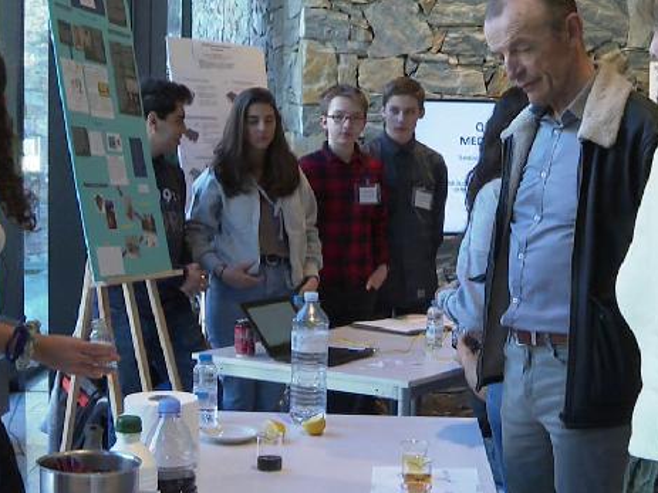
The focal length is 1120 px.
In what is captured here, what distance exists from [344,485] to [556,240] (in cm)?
75

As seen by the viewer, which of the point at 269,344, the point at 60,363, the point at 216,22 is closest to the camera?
the point at 60,363

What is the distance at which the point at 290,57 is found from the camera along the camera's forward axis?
6668 millimetres

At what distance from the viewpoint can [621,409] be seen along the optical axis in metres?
2.35

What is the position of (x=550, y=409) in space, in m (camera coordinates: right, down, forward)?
(0.49, 0.36, 2.45)

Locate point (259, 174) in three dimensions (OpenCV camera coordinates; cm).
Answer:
(-30, -31, 486)

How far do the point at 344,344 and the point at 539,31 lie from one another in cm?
174

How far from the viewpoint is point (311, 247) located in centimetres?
497

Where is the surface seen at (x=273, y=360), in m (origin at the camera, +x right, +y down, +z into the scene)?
(-0.18, 0.38, 3.69)

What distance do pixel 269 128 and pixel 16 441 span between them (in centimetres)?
195

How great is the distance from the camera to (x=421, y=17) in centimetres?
634

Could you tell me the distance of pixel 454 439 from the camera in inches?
98.6

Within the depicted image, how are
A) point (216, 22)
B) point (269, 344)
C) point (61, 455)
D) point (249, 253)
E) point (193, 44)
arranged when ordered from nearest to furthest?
point (61, 455) < point (269, 344) < point (249, 253) < point (193, 44) < point (216, 22)

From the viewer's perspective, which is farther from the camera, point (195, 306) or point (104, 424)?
point (195, 306)

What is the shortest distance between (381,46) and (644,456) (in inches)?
194

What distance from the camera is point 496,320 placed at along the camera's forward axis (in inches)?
104

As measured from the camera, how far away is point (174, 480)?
165cm

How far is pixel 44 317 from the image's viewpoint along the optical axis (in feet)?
22.1

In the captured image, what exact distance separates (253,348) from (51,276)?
9.41 ft

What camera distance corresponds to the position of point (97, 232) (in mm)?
3364

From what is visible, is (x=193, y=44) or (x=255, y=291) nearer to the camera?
(x=255, y=291)

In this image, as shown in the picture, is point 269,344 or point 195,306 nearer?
point 269,344

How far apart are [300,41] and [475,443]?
4269mm
